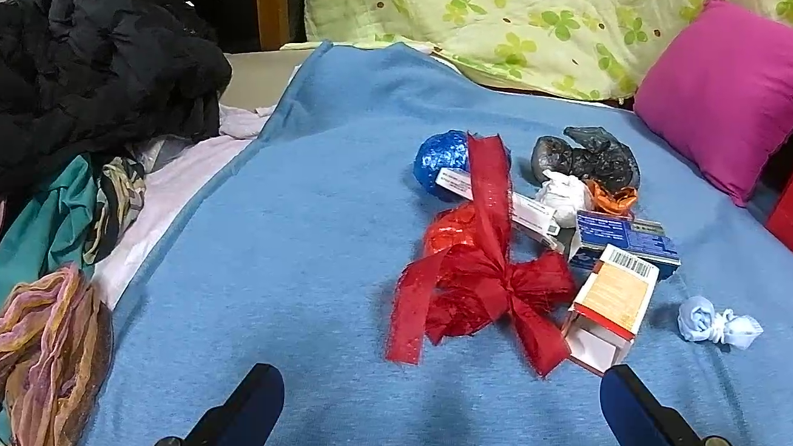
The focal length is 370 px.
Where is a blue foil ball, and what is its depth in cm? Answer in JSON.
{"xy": [441, 159], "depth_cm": 34.7}
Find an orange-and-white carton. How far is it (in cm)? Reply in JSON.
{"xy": [614, 305], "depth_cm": 21.7}
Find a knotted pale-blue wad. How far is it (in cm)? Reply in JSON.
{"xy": [717, 323], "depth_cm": 22.7}
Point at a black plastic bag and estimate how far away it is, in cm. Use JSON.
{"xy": [587, 156], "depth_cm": 37.2}
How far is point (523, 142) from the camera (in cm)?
49.0
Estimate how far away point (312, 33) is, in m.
0.873
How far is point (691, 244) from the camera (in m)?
0.332
